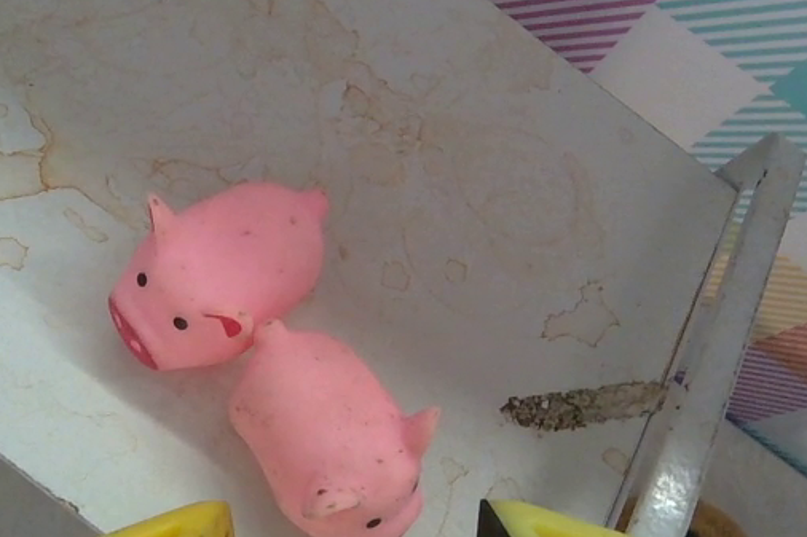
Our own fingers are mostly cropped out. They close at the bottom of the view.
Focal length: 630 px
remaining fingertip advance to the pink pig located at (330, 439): 2.4cm
